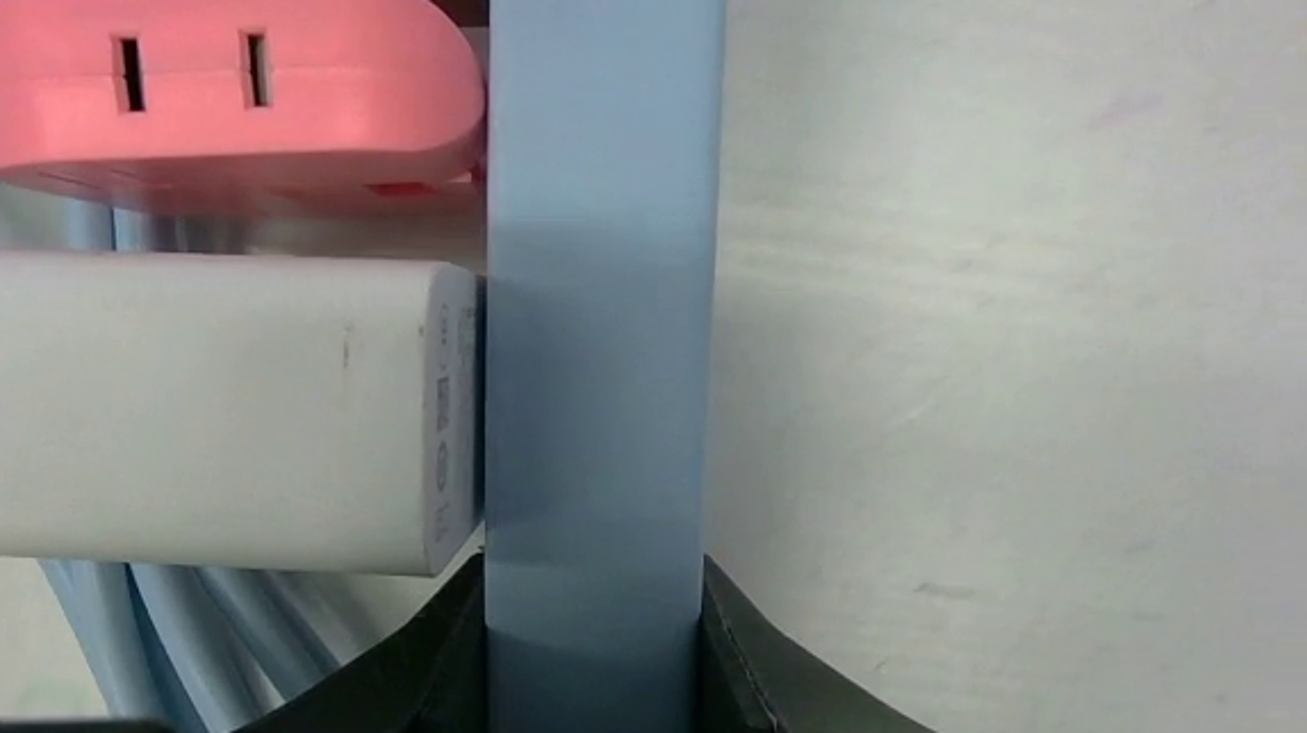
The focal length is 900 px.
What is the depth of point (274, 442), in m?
0.085
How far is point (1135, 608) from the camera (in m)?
0.155
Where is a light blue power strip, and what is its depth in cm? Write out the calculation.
Position in the image: (609, 5)
Edges: (487, 422), (704, 425)
Apparent size = sqrt((704 - 487)**2 + (425 - 422)**2) = 217 px
Physical size ~ 2.6 cm
Depth = focal length * physical size / apparent size = 900 * 2.6 / 217 = 10.8 cm
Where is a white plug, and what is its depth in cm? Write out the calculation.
Position in the image: (108, 408)
Edges: (162, 560), (171, 255)
Apparent size = sqrt((171 - 162)**2 + (560 - 255)**2) = 305 px
Physical size ~ 3.0 cm
Depth = focal length * physical size / apparent size = 900 * 3.0 / 305 = 8.9 cm
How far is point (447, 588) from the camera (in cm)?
12.5
